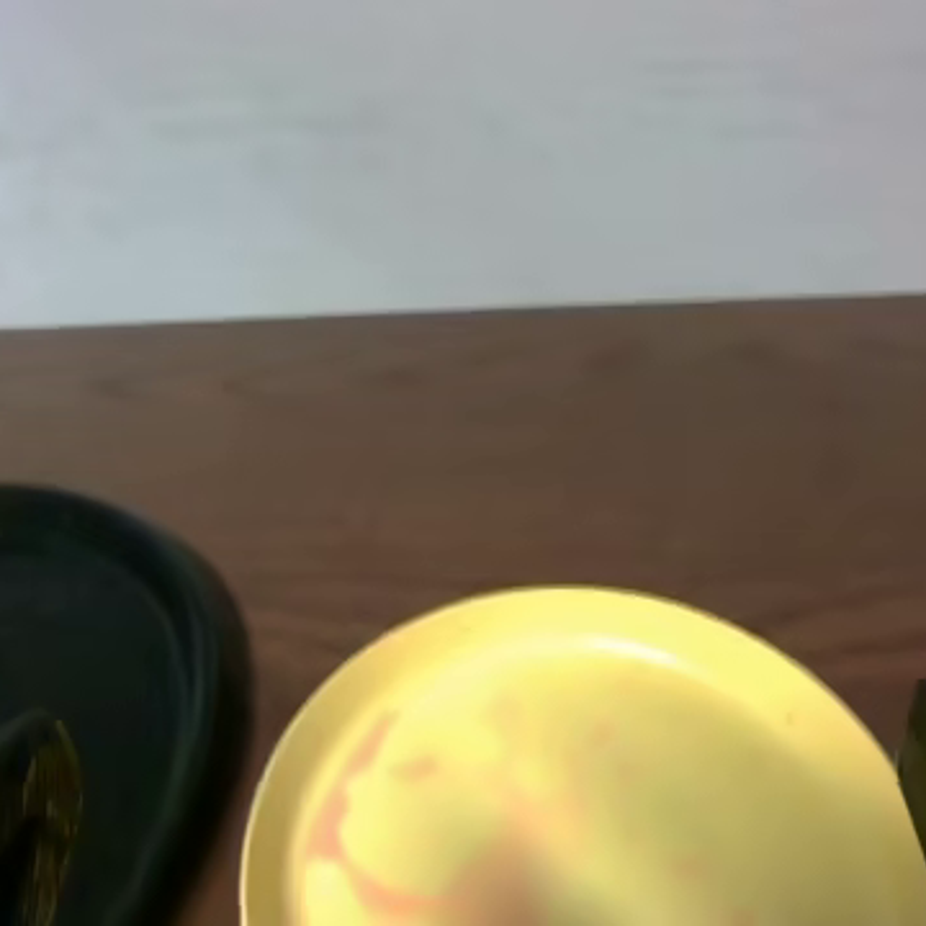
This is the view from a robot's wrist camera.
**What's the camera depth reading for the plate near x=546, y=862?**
about 24.2 cm

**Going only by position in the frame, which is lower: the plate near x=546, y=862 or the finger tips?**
the plate near x=546, y=862

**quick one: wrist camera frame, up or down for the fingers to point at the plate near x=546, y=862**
down

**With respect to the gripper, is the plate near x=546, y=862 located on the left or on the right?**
right

